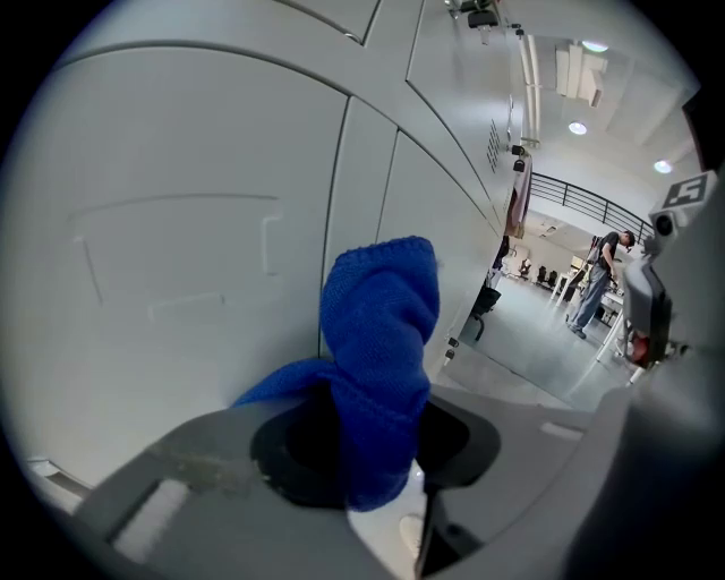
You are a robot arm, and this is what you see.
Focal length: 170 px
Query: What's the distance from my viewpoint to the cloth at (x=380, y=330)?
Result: ~7.0cm
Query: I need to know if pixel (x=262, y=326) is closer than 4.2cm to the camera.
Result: nope
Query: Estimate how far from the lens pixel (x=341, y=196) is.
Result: ~6.6cm
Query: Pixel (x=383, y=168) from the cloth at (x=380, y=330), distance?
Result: ~7.8cm
